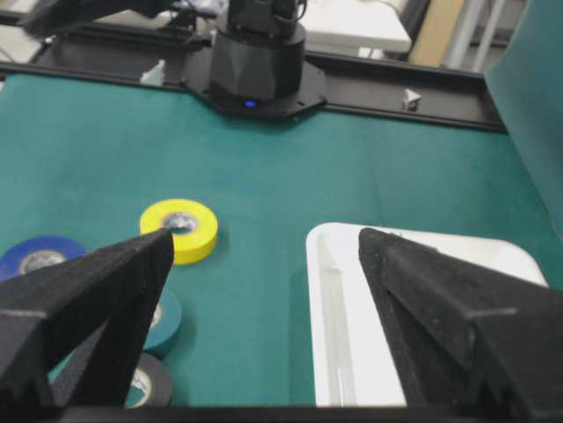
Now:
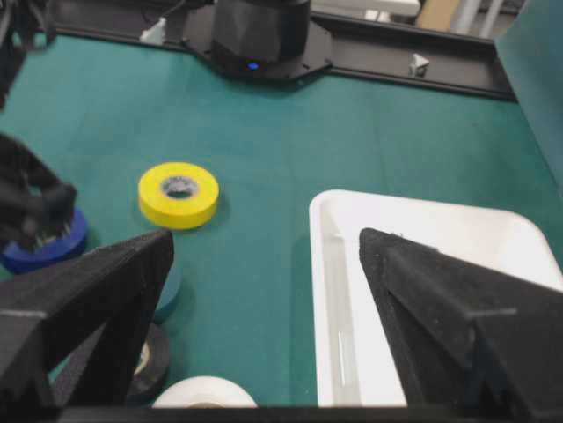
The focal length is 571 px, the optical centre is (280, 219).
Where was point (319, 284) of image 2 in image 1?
[317, 316]
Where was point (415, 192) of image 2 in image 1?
[410, 224]
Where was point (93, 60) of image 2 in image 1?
[94, 102]
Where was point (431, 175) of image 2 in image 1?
[425, 207]
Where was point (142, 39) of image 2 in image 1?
[142, 80]
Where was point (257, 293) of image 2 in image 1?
[256, 327]
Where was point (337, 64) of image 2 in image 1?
[331, 101]
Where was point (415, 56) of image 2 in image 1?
[407, 91]
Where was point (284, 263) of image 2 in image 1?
[283, 296]
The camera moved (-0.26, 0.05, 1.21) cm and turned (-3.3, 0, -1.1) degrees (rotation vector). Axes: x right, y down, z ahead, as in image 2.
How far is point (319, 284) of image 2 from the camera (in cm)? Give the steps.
Match in image 1: (317, 316)
Lens distortion: small
Corrected for the turn = (317, 316) rotated by (3.3, 0, 1.1) degrees = (315, 283)
Shift in x = 315 - 319 = -4 px, too small to triangulate
Estimated depth ≈ 43.9 cm
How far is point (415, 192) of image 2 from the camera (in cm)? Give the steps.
Match in image 1: (410, 224)
Lens distortion: small
Corrected for the turn = (410, 224) rotated by (3.3, 0, 1.1) degrees = (410, 194)
Shift in x = 410 - 415 = -5 px, too small to triangulate
Estimated depth ≈ 60.9 cm
